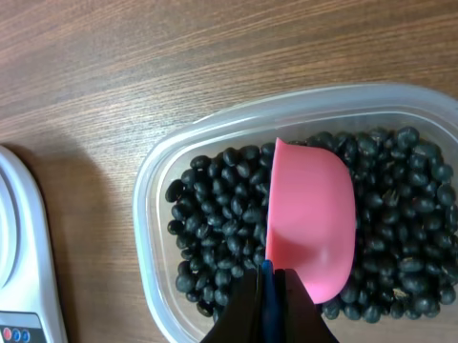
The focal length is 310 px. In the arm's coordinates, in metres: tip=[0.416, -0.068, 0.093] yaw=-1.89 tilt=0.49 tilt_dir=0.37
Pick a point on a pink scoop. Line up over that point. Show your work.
Pink scoop: at (312, 224)
Where the gripper would land: (291, 259)
Offset right in the image ~ 0.006 m
Offset up in the image ~ 0.013 m
Image right, in the arm's axes = (cos(yaw), sin(yaw)) = (cos(-1.89), sin(-1.89)) = (-0.314, -0.949)
Image up, in the arm's axes = (-sin(yaw), cos(yaw)) = (0.949, -0.314)
Move = offset right * image right + offset up * image up = 0.006 * (-0.314, -0.949) + 0.013 * (0.949, -0.314) = (0.010, -0.010) m
Goal = tip + move = (0.416, -0.068) + (0.010, -0.010) = (0.426, -0.078) m
Length of the move = sqrt(0.010**2 + (-0.010)**2) = 0.014 m
Lined up before the move (within 0.02 m)? 0.014 < 0.02, so yes
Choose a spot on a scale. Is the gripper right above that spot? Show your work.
Scale: at (8, 257)
Where the gripper would land: (291, 259)
Offset right in the image ~ -0.263 m
Offset up in the image ~ -0.049 m
Image right, in the arm's axes = (cos(yaw), sin(yaw)) = (cos(-1.89), sin(-1.89)) = (-0.314, -0.949)
Image up, in the arm's axes = (-sin(yaw), cos(yaw)) = (0.949, -0.314)
Move = offset right * image right + offset up * image up = -0.263 * (-0.314, -0.949) + (-0.049) * (0.949, -0.314) = (0.036, 0.265) m
Goal = tip + move = (0.416, -0.068) + (0.036, 0.265) = (0.452, 0.197) m
Length of the move = sqrt(0.036**2 + 0.265**2) = 0.267 m
Lined up (within 0.02 m)? 0.267 >= 0.02, so no
